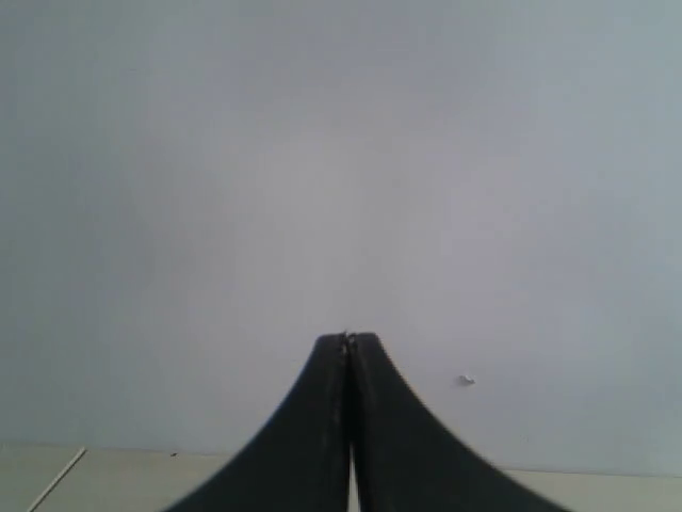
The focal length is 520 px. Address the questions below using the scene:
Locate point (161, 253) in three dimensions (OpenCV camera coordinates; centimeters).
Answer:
(-22.7, 2.7, 67.2)

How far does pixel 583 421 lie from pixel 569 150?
35.5cm

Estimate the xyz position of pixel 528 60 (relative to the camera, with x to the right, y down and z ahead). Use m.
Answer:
(0.221, -0.202, 0.620)

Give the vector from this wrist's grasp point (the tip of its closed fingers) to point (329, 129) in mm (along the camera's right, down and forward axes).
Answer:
(-13, -157, 520)

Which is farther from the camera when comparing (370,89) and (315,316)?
(315,316)

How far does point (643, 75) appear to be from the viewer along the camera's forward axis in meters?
0.617

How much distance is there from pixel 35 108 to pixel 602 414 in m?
0.815

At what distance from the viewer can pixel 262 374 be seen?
698 mm

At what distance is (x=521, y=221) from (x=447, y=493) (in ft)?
2.078

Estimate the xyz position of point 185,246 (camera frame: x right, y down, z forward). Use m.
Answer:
(-0.195, 0.019, 0.669)

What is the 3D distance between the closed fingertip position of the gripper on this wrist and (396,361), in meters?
0.596

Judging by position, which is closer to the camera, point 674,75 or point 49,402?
point 674,75

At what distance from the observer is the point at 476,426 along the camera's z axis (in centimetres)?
70.6

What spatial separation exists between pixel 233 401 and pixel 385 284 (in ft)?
0.845

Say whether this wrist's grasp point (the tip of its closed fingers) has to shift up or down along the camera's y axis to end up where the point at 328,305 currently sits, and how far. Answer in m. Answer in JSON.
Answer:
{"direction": "down", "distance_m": 0.063}

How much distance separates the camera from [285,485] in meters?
0.064

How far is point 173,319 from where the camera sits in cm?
68.6

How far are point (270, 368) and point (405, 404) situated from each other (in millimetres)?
638

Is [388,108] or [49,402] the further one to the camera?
[49,402]

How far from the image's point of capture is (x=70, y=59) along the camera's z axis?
2.074 feet

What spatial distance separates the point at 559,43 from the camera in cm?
61.6

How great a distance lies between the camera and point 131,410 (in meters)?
0.711

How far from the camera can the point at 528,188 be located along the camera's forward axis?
64.7 cm

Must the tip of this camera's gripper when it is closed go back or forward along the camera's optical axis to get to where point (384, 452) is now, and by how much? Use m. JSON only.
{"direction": "back", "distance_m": 0.048}

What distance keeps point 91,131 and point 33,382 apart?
13.61 inches
